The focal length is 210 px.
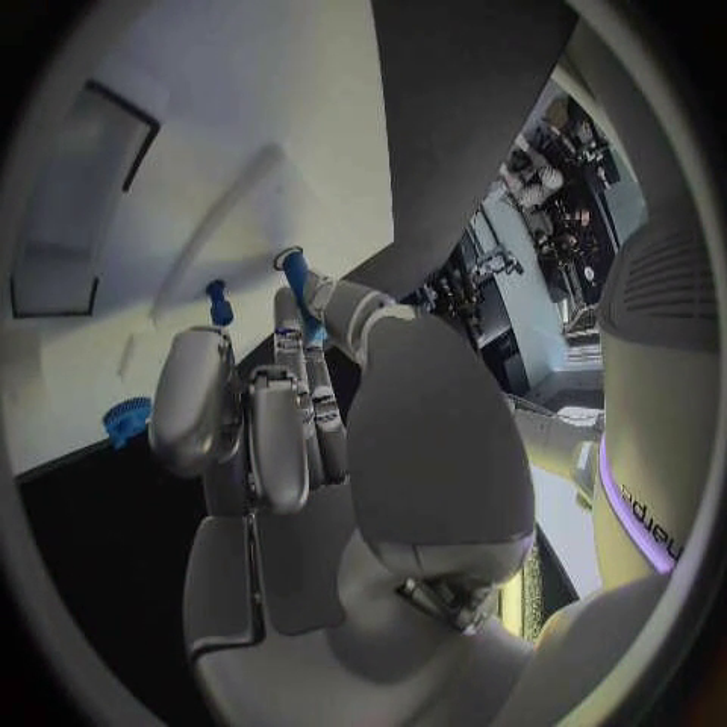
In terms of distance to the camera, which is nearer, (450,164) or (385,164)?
(385,164)

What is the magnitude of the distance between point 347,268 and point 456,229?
0.217 meters

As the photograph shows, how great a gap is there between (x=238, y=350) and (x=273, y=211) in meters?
0.171

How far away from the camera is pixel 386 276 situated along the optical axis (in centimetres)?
33.0

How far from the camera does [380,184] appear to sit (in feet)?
0.399

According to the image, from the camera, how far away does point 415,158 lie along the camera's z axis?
0.115 meters

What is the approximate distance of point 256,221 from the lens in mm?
90

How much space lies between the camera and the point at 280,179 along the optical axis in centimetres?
7.9

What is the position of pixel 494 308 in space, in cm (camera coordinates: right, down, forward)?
(107.7, -34.1, 140.3)

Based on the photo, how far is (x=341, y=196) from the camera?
4.47 inches

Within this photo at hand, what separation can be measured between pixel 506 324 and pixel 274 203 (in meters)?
1.799

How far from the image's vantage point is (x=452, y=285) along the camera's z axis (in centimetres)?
54.1

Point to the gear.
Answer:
(129, 417)

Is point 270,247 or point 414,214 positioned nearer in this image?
point 270,247

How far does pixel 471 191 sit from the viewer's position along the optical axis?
0.646 ft

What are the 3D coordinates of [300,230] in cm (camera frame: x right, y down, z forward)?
(-3.8, -6.8, 11.9)

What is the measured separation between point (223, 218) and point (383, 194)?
11.3 centimetres

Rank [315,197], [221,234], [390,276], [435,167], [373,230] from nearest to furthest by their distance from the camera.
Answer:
[221,234]
[315,197]
[435,167]
[373,230]
[390,276]
